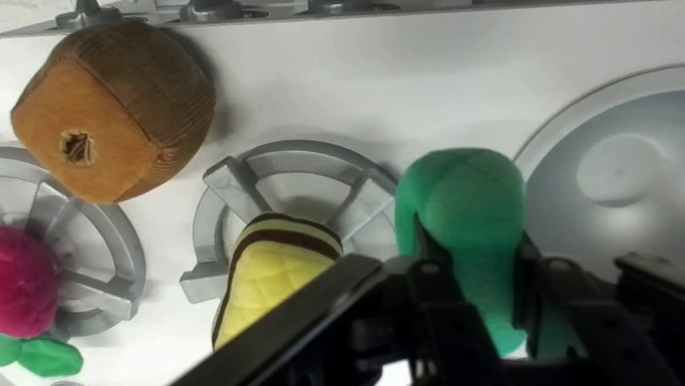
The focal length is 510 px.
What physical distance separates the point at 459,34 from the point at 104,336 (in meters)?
0.307

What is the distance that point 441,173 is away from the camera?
0.153m

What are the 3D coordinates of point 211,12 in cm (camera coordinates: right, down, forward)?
(-6.9, -9.6, 27.9)

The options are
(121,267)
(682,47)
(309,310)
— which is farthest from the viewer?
(121,267)

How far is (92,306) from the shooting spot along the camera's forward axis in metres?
0.333

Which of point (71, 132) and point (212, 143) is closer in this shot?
point (71, 132)

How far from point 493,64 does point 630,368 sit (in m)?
0.179

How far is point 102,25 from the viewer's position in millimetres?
222

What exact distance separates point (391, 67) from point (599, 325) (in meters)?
0.175

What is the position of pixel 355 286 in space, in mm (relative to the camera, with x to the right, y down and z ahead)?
(3, 22, 118)

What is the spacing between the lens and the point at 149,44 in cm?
22.6

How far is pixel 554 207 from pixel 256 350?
8.30 inches

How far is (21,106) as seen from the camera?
0.737 ft

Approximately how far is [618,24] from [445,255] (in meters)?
0.149

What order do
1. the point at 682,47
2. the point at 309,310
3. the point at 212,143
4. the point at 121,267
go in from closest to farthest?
the point at 309,310 → the point at 682,47 → the point at 212,143 → the point at 121,267

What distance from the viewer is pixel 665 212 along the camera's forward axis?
0.253 metres

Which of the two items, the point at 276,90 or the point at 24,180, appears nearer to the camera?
the point at 276,90

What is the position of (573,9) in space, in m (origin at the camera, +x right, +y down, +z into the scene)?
(0.100, -0.080, 0.215)

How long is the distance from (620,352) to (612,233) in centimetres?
20.5

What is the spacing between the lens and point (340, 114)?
0.258 m

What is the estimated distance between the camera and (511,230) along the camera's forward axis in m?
0.141

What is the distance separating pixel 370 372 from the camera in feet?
0.397

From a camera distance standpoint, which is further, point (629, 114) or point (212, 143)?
point (212, 143)
